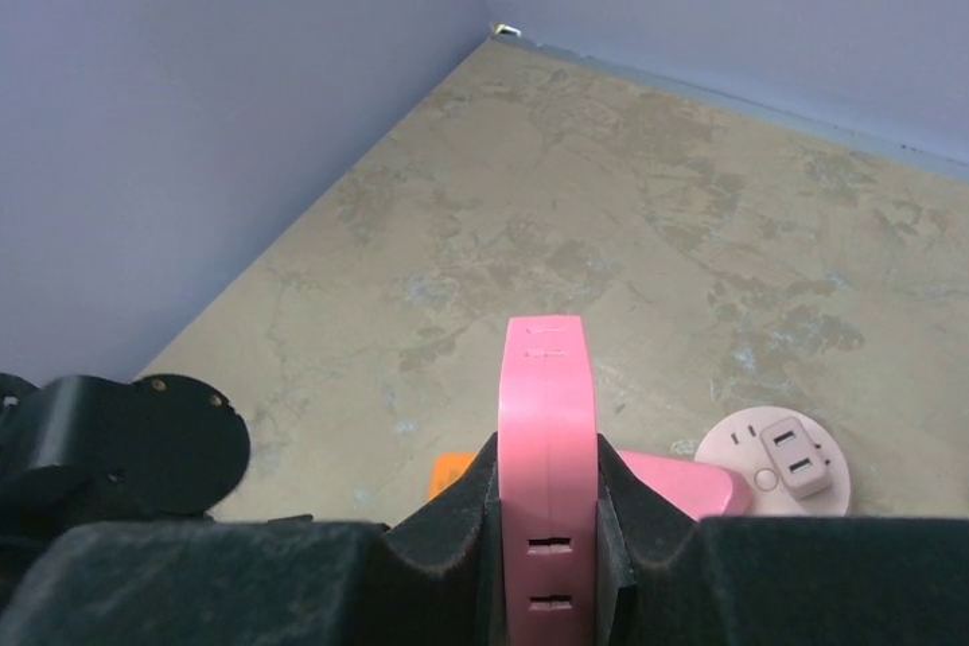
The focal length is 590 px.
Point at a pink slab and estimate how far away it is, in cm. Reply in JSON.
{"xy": [545, 427], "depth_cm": 9.7}
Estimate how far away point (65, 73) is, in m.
0.51
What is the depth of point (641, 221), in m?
0.56
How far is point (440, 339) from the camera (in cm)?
55.5
